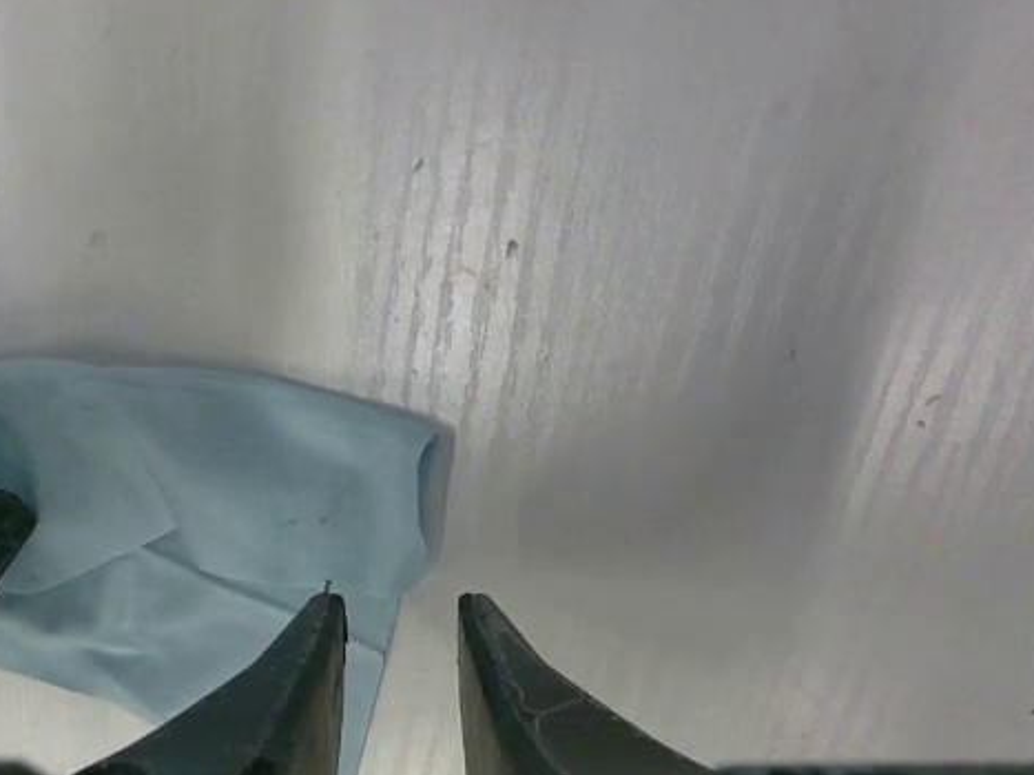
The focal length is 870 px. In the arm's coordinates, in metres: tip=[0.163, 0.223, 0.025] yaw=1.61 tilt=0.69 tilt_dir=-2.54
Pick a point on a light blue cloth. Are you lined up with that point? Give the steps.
Light blue cloth: at (198, 499)
Where the gripper would land if lowered vertically: (435, 577)
Gap right in the image ~ -0.052 m
Gap up in the image ~ 0.009 m
Image right, in the arm's axes = (cos(yaw), sin(yaw)) = (cos(1.61), sin(1.61)) = (-0.039, 0.999)
Image up, in the arm's axes = (-sin(yaw), cos(yaw)) = (-0.999, -0.039)
Move = gap right * image right + gap up * image up = -0.052 * (-0.039, 0.999) + 0.009 * (-0.999, -0.039) = (-0.007, -0.052) m
Target = tip + move = (0.163, 0.223) + (-0.007, -0.052) = (0.156, 0.171) m
Distance to move = sqrt((-0.007)**2 + (-0.052)**2) = 0.052 m
Lined up (within 0.02 m)? 0.052 >= 0.02, so no
